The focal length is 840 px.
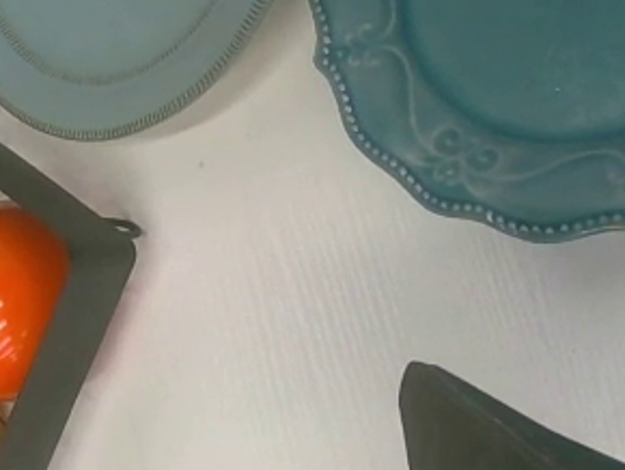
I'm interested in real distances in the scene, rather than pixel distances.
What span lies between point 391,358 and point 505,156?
10.2 cm

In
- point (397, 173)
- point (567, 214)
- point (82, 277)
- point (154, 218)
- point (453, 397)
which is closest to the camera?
point (453, 397)

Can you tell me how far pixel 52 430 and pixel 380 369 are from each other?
0.18m

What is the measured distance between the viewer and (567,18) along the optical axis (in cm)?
33.8

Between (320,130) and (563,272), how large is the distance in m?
0.12

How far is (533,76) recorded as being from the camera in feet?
1.13

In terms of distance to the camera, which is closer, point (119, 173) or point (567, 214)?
point (567, 214)

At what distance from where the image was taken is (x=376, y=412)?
0.39 metres

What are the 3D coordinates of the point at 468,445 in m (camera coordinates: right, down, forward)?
(0.021, 0.029, 0.117)

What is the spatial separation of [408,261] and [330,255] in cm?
3.6

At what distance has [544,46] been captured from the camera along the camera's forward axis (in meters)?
0.34

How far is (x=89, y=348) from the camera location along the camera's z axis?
0.42 metres

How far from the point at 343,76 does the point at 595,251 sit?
121 mm

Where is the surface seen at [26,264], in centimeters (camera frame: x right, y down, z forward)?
(-14.2, 1.4, 40.3)

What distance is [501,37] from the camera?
1.143 ft

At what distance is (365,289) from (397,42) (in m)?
0.11

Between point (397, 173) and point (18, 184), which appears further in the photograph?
point (18, 184)

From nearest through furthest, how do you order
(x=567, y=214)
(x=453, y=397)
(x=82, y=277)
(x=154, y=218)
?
(x=453, y=397), (x=567, y=214), (x=82, y=277), (x=154, y=218)

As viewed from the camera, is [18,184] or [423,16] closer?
[423,16]

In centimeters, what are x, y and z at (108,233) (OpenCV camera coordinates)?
(-9.9, -0.1, 40.1)

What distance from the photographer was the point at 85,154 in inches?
17.73

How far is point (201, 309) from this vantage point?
0.42m

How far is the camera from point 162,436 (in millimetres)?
439
